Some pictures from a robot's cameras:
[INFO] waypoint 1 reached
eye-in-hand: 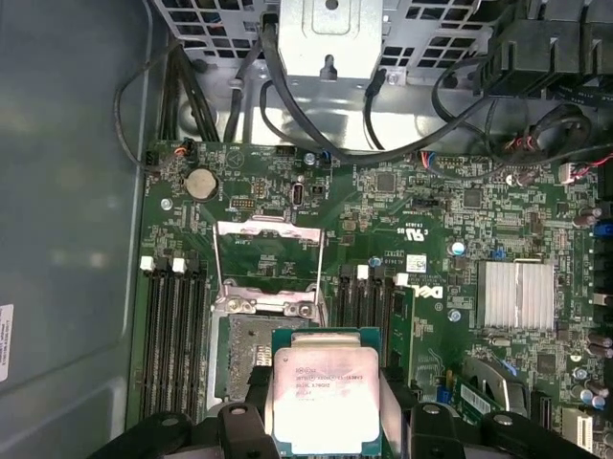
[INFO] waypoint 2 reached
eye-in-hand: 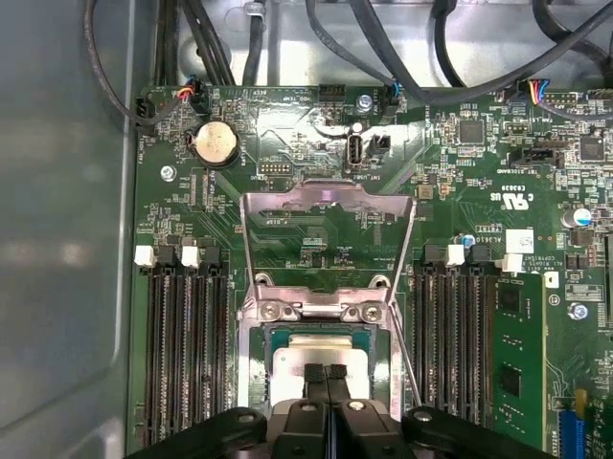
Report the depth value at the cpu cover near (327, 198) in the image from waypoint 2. 170mm.
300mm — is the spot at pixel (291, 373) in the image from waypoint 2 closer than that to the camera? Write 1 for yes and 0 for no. 1
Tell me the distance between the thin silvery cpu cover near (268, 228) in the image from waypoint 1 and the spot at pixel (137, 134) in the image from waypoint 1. 105mm.
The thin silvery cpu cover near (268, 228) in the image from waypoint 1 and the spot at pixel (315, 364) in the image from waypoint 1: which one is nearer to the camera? The spot at pixel (315, 364) in the image from waypoint 1.
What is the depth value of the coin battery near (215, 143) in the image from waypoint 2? 178mm.
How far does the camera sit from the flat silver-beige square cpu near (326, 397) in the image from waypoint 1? 152mm.
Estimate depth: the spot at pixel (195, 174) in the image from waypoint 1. 251mm.
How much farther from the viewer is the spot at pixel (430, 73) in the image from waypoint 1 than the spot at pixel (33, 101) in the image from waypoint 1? 119mm.
